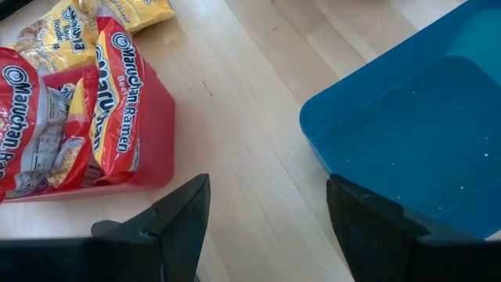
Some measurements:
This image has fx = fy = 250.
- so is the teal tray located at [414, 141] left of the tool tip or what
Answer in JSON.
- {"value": false}
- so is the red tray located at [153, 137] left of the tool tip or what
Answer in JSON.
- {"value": true}
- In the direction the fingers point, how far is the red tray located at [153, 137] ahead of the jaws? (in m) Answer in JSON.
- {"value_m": 0.113}
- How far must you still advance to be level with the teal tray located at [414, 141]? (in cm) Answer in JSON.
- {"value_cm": 11.4}
